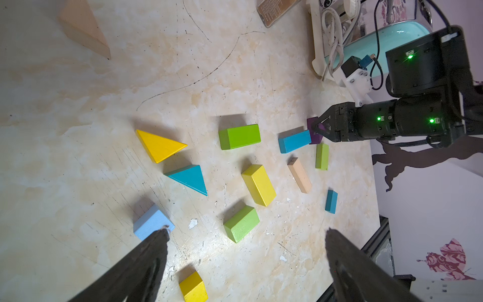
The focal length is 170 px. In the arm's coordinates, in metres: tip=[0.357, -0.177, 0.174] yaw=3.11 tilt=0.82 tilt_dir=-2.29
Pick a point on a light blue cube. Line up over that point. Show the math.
Light blue cube: pixel (151, 220)
Spot straight below the gripper: (175, 199)
Offset right in the picture ≈ -0.032 m
Offset up in the picture ≈ -0.014 m
Picture right, in the arm's axes = (cos(yaw), sin(yaw)) = (cos(3.11), sin(3.11)) = (-1.000, 0.032)
Picture up, in the arm's axes = (-sin(yaw), cos(yaw)) = (-0.032, -1.000)
Move = offset right * picture right + offset up * picture up = -0.032 * (-1.000, 0.032) + (-0.014) * (-0.032, -1.000) = (0.032, 0.013) m
New position = tip + move = (0.357, -0.177) + (0.032, 0.013) = (0.389, -0.164) m
Distance to move = sqrt(0.032^2 + 0.013^2) = 0.035 m
Lined up to begin with (within 0.02 m)? 0.035 >= 0.02, so no
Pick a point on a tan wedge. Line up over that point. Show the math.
Tan wedge: pixel (84, 25)
Spot straight below the gripper: (175, 199)
Offset right in the picture ≈ -0.100 m
Offset up in the picture ≈ 0.166 m
Picture right, in the arm's axes = (cos(yaw), sin(yaw)) = (cos(3.11), sin(3.11)) = (-1.000, 0.032)
Picture up, in the arm's axes = (-sin(yaw), cos(yaw)) = (-0.032, -1.000)
Move = offset right * picture right + offset up * picture up = -0.100 * (-1.000, 0.032) + 0.166 * (-0.032, -1.000) = (0.095, -0.169) m
New position = tip + move = (0.357, -0.177) + (0.095, -0.169) = (0.452, -0.346) m
Distance to move = sqrt(0.095^2 + (-0.169)^2) = 0.194 m
Lined up to begin with (within 0.02 m)? 0.194 >= 0.02, so no
